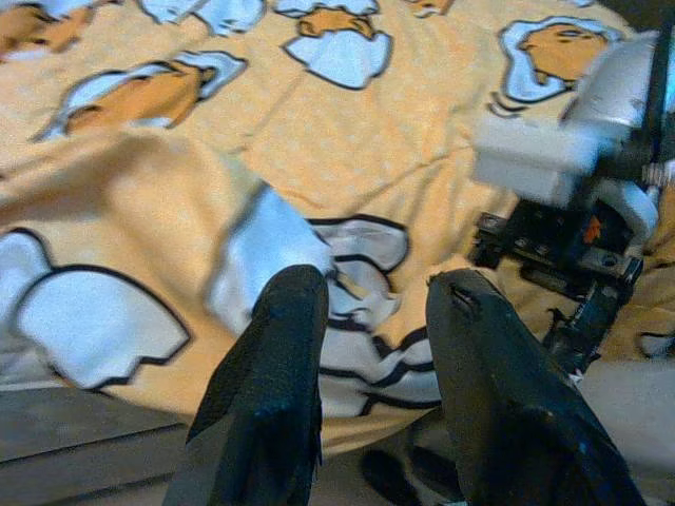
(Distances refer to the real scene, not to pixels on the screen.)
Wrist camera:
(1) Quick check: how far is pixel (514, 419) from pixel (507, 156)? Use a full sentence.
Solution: Going straight from pixel (514, 419) to pixel (507, 156) covers 12.1 centimetres.
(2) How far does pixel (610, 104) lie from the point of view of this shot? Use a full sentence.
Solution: Looking through the camera, pixel (610, 104) is about 19.7 centimetres away.
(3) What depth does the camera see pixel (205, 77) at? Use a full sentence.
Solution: The z-distance from the camera to pixel (205, 77) is 45.4 centimetres.
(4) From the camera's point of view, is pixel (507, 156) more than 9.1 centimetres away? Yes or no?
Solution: Yes.
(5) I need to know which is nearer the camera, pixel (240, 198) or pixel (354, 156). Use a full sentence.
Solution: In the comparison between pixel (240, 198) and pixel (354, 156), the closer to the camera is pixel (240, 198).
